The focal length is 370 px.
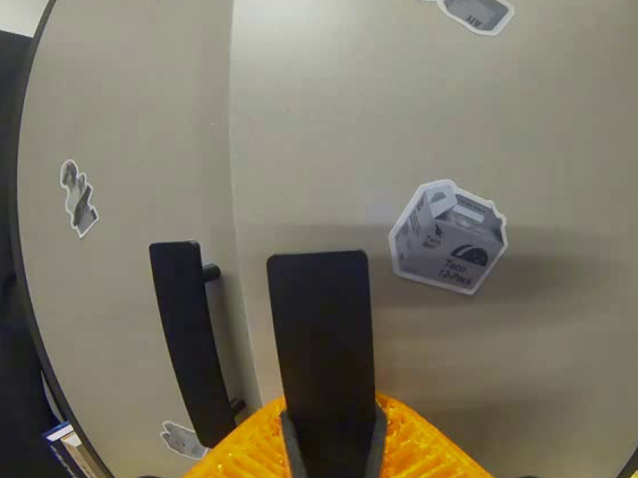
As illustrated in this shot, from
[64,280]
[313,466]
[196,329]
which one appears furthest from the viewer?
[64,280]

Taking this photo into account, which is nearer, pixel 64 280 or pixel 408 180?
pixel 408 180

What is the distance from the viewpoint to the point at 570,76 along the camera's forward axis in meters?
0.125

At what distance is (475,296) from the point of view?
0.474ft

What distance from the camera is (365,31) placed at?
142 millimetres

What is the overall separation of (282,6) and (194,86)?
2.79 inches

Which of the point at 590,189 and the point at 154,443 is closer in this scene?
the point at 590,189

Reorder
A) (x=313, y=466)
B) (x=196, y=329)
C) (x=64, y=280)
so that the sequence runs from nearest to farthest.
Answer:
(x=313, y=466) → (x=196, y=329) → (x=64, y=280)

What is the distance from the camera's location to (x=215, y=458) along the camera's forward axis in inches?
3.46

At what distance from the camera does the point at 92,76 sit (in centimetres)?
20.4

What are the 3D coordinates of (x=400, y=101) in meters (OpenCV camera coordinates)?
(0.034, -0.067, 0.143)

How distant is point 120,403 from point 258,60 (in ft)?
0.994

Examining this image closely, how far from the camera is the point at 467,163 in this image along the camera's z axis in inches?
5.51

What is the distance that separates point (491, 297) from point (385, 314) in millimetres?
47

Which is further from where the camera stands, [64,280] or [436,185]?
[64,280]

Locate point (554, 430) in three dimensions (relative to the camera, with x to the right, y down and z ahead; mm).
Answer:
(127, 120, 142)

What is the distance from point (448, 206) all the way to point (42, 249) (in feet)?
0.999

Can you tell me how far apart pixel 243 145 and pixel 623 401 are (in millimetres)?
257

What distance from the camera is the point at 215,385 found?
16.5 cm

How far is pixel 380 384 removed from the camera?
158 millimetres

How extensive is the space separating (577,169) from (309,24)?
14.7cm

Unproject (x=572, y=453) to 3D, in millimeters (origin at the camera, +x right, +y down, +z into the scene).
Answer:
(148, 146, 140)

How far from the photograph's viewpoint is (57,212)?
229 millimetres
